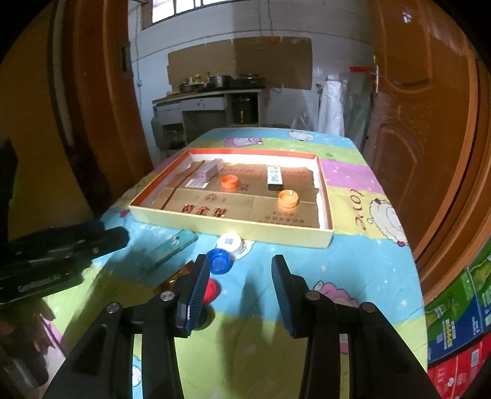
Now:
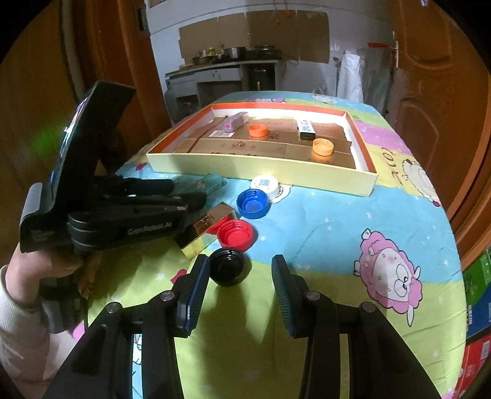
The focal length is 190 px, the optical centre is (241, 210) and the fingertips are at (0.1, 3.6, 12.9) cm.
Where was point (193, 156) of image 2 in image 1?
[167, 213]
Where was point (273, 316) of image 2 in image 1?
[231, 353]
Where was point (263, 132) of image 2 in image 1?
[234, 184]
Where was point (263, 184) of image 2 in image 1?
[228, 243]
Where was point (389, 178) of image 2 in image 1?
[351, 225]
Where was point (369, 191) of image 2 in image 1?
[327, 244]
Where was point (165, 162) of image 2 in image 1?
[145, 215]
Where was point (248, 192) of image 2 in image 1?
[214, 251]
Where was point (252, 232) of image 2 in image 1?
[216, 287]
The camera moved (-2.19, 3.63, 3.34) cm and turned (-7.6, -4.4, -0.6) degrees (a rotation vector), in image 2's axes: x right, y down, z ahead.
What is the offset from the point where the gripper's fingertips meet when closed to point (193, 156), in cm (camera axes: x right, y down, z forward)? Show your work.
Same point in image 1: (167, 213)
Lens distortion: too large to triangulate
Depth: about 21.7 cm
Right of the camera: about -5.8 cm
Down from the camera: about -6.5 cm
Offset = (right, down, depth) - fingertips = (-5.8, -6.5, 21.7) - (0.1, 3.6, 12.9) = (-5.9, -10.1, 8.8) cm
Between the fingers? no
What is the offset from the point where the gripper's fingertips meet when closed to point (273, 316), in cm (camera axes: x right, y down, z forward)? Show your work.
Same point in image 1: (231, 353)
Lens distortion: too large to triangulate
Depth: about 11.7 cm
Right of the camera: about 2.2 cm
Down from the camera: about 7.4 cm
Offset = (right, down, depth) - fingertips = (2.2, 7.4, 11.7) - (0.1, 3.6, 12.9) = (2.1, 3.8, -1.2) cm
Between the fingers? no
